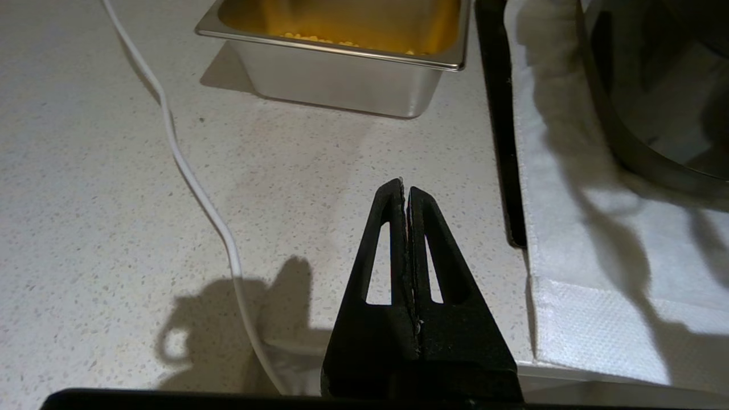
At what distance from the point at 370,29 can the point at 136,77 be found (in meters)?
0.280

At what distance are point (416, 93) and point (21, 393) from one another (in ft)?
1.289

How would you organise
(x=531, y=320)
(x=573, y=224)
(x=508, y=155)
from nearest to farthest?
1. (x=531, y=320)
2. (x=573, y=224)
3. (x=508, y=155)

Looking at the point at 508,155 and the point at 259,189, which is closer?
the point at 259,189

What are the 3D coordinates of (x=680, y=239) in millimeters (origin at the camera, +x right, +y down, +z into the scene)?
(288, 26, 336)

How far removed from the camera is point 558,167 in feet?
1.243

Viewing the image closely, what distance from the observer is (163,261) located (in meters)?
0.305

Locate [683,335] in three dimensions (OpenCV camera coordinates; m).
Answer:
(0.252, 0.099, 0.291)

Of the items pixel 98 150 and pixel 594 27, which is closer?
pixel 98 150

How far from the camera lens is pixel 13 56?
17.11 inches

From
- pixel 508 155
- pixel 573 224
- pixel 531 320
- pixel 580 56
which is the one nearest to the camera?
pixel 531 320

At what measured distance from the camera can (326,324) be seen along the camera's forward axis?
284 mm

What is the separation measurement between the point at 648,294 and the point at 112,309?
434 mm

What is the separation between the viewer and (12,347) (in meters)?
0.267

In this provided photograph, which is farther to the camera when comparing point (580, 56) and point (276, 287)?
point (580, 56)

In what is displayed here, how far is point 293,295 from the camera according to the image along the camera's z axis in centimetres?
29.5

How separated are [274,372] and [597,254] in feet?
0.943

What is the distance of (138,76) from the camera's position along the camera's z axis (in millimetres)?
425

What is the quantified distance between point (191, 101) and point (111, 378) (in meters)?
0.284

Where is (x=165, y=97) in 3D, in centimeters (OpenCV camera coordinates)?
(-22.2, -12.5, 40.6)

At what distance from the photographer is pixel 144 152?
0.365 meters

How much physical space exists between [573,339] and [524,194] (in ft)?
0.444

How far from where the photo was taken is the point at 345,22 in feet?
1.473
